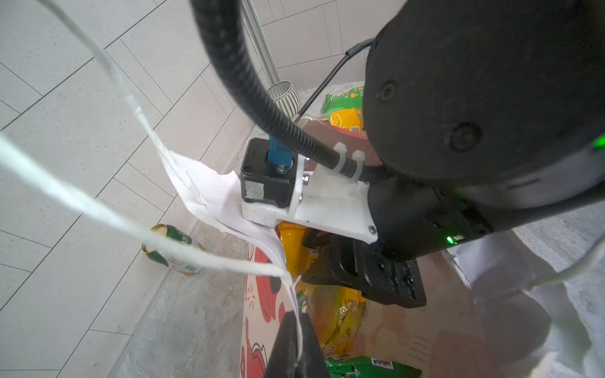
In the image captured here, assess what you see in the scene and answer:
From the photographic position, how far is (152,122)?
45.3 cm

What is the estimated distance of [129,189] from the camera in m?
0.426

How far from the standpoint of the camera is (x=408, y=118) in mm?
71

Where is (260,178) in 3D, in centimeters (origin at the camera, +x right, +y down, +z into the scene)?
(-1.8, -1.2, 12.1)

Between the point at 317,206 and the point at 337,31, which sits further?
the point at 337,31

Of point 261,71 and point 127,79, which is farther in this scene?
point 261,71

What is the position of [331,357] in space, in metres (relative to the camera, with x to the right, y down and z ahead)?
(0.046, 0.175, 0.251)

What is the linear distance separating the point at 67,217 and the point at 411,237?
50.4 centimetres

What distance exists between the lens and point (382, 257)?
153 mm

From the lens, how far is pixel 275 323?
14.7 centimetres

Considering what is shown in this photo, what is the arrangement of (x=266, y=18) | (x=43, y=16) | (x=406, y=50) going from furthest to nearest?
(x=266, y=18) > (x=43, y=16) > (x=406, y=50)

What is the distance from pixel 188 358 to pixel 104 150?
1.254 feet

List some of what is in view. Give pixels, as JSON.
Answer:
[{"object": "paper bag", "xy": [262, 295]}]

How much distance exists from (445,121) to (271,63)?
0.816 m

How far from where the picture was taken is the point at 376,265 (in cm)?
14.7

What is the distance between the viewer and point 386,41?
0.075 metres

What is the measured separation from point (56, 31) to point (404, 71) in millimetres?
511

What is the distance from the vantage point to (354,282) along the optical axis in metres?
0.143
